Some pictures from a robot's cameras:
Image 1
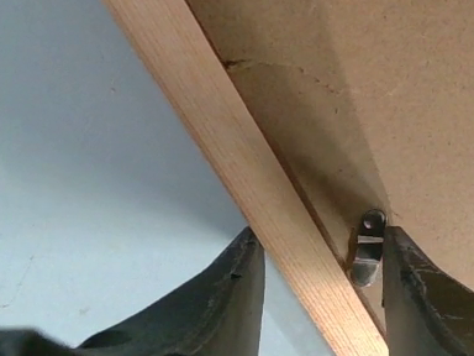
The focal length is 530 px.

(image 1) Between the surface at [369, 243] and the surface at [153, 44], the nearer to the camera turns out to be the surface at [153, 44].
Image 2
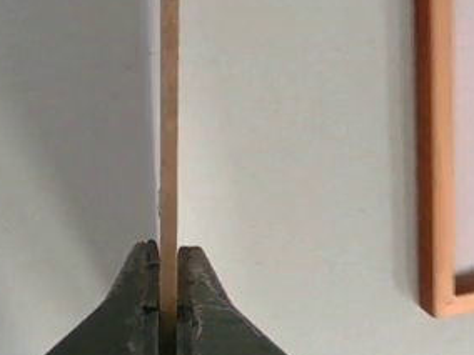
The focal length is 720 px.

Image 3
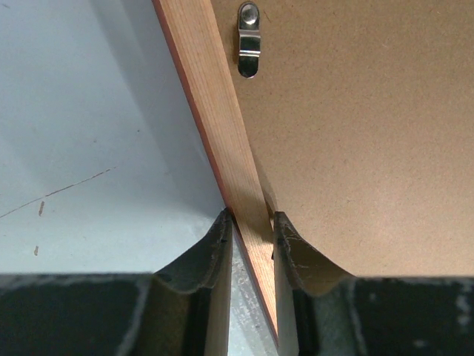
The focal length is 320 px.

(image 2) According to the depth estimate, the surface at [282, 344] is 18.5 inches from the camera.
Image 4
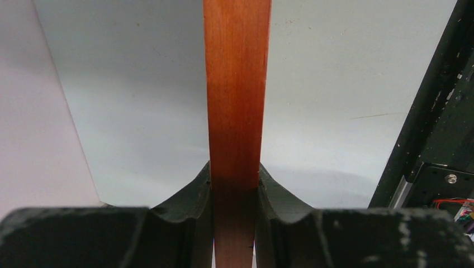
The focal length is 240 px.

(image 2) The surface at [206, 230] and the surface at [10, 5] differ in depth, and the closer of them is the surface at [10, 5].
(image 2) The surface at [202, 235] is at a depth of 17.1 inches.
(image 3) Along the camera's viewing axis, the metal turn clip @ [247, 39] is 4.3 inches out.
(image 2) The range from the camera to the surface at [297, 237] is 17.9 inches.
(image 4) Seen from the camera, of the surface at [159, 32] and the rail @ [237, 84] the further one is the surface at [159, 32].
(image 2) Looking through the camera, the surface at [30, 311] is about 16.3 inches away.
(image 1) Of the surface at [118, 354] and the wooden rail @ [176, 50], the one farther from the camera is the wooden rail @ [176, 50].
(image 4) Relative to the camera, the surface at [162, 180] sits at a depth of 23.6 inches.
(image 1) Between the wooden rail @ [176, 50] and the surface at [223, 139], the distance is 0.9 inches.
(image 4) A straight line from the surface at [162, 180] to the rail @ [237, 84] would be 22.3 inches long.
